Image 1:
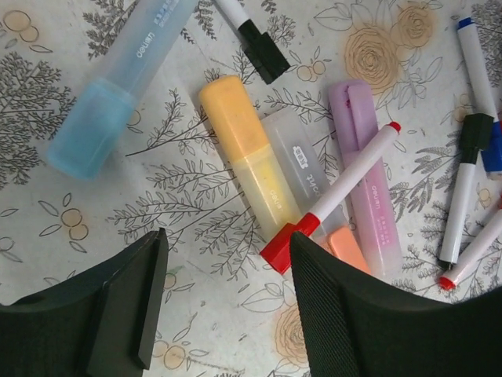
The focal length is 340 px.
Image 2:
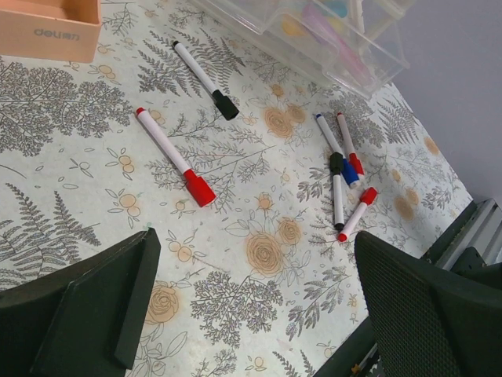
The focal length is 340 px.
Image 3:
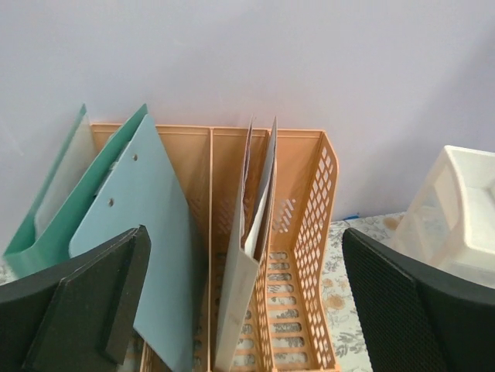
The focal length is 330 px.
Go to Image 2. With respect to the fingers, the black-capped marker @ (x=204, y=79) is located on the left.
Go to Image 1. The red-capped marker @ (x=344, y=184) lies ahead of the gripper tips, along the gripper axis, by 3.5 cm.
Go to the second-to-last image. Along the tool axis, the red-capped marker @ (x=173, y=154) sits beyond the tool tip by 13.4 cm.
